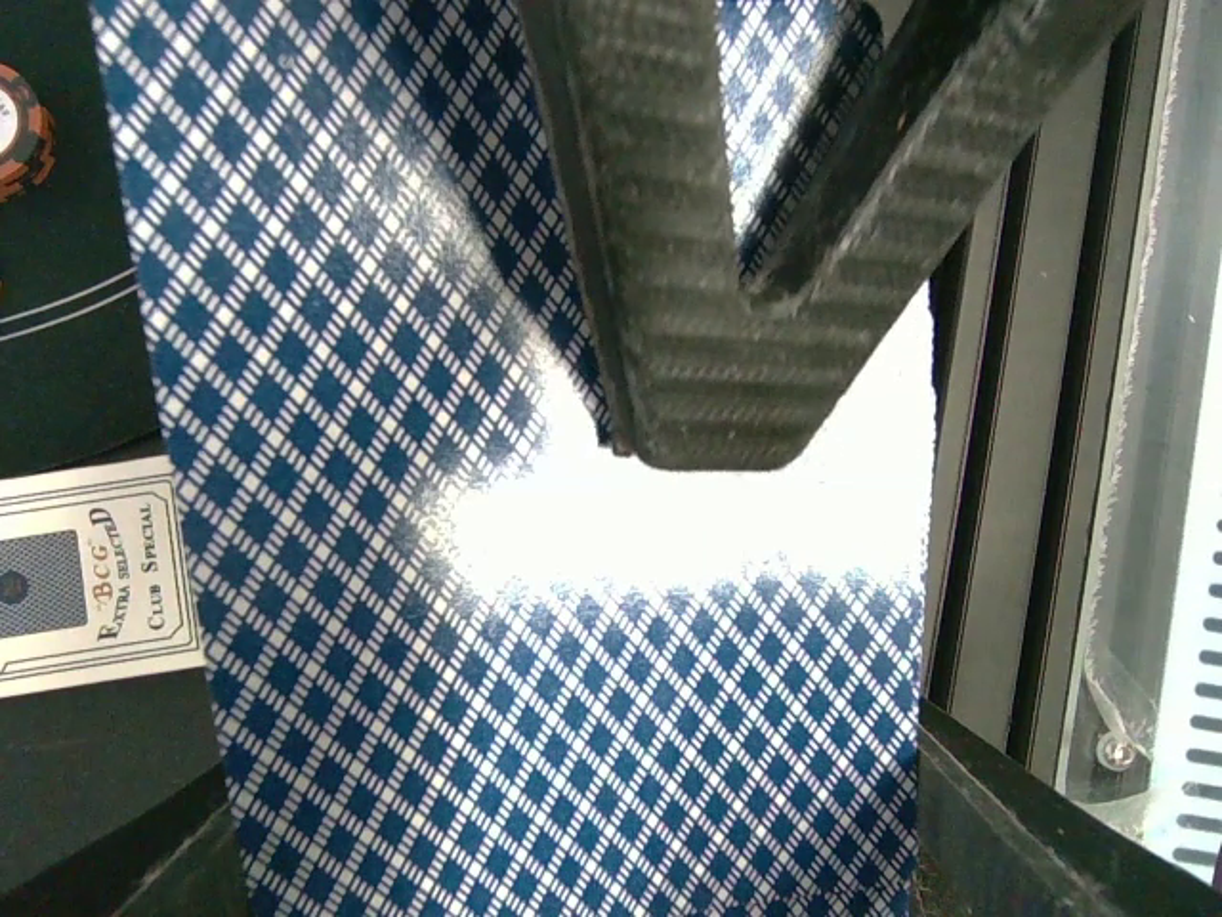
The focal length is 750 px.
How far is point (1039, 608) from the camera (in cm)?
25.1
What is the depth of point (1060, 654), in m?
0.249
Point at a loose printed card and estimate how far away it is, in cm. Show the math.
Pixel: (86, 572)
Endpoints: (70, 470), (102, 680)
Size in the image = sqrt((102 - 70)^2 + (680 - 470)^2) = 212 px
Real size ≈ 6.3 cm
Distance from the camera = focal length * real size / size in the image = 750 * 6.3 / 212 = 22.3 cm
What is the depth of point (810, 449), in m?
0.066
